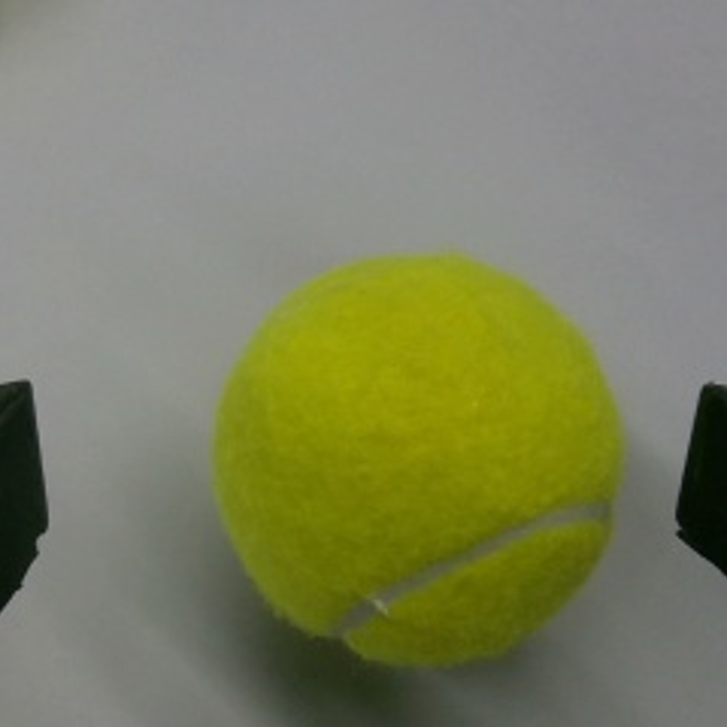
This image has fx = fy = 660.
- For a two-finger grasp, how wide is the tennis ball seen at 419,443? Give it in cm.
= 5.8
